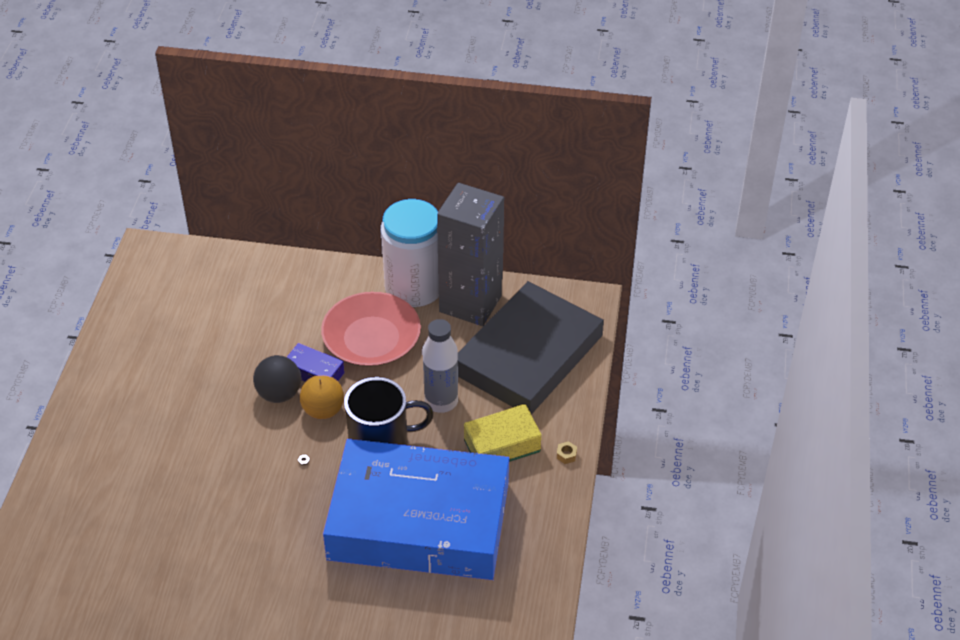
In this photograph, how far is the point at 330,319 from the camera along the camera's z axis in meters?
2.279

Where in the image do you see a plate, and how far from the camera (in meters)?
[370, 328], 2.289 meters

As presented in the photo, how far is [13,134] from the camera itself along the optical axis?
3.813m

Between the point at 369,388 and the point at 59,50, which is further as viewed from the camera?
the point at 59,50

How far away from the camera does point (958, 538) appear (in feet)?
9.909

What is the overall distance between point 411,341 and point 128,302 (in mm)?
434

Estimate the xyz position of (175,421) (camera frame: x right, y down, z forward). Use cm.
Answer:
(-42.2, 14.1, 217.6)

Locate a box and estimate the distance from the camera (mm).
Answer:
(528, 347), 2222 mm

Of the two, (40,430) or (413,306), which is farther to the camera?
(413,306)

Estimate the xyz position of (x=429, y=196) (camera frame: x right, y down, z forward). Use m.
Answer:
(-0.085, -0.207, 2.636)

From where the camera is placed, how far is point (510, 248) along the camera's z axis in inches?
106.14

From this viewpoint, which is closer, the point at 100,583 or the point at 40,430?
the point at 100,583

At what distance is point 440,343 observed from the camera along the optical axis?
6.879ft

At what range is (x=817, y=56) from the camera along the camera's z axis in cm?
402.7

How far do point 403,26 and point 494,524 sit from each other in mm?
2365

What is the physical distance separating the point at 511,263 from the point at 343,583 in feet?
2.868

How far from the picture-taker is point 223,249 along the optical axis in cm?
240.4

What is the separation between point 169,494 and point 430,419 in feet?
1.186

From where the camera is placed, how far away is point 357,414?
214.8 centimetres
